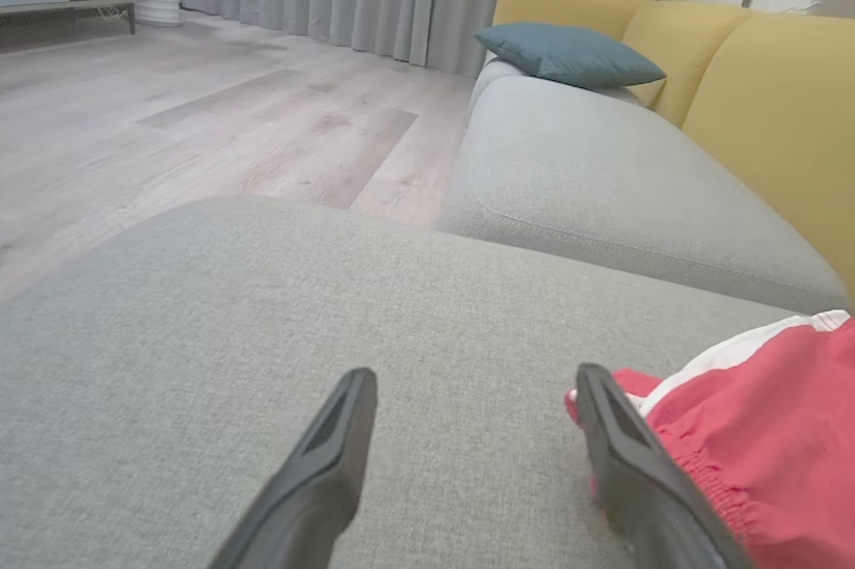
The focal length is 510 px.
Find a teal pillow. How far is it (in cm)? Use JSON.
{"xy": [577, 57], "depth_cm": 152.4}
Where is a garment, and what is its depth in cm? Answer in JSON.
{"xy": [830, 454], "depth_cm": 23.5}
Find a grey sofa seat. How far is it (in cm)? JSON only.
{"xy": [585, 184], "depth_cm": 68.1}
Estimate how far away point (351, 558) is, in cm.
18.8
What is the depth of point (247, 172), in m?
1.355
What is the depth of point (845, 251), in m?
0.747
